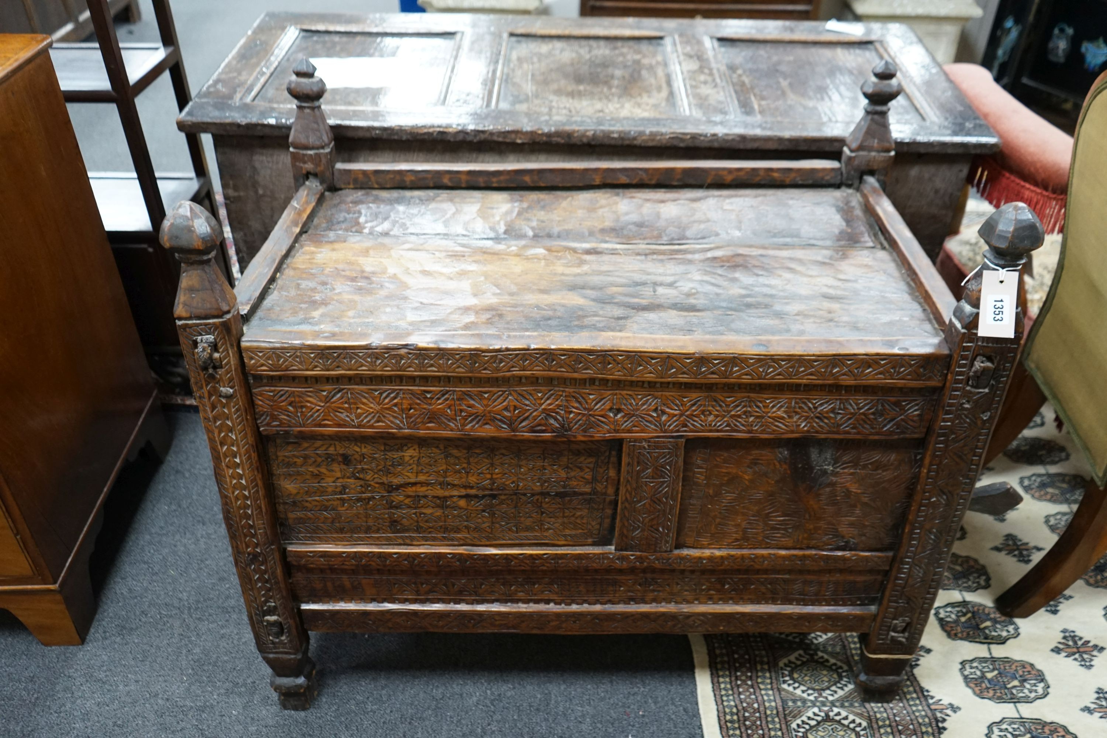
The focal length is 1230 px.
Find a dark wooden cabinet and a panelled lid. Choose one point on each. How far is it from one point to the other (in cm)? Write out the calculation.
Dark wooden cabinet: pixel (593, 397), depth ≈ 146.2 cm
Panelled lid: pixel (588, 80), depth ≈ 215.4 cm
Offset in the image plane ≈ 53.9 cm
Depth offset = 215.4 − 146.2 = 69.2 cm
Distance = √(offset in the image plane² + depth offset²) = √(53.9² + 69.2²) = 87.7 cm
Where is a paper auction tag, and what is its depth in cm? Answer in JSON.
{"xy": [999, 303], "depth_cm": 136.1}
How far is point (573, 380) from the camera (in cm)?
144.9
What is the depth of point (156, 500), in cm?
214.8
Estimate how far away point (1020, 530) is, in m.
2.110
